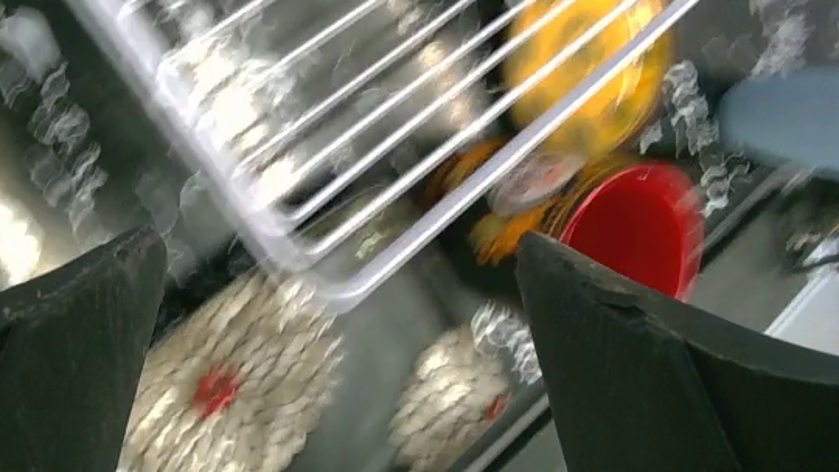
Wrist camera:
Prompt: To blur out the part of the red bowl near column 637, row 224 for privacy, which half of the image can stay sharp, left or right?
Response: left

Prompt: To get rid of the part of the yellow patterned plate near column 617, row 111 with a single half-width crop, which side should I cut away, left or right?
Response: right

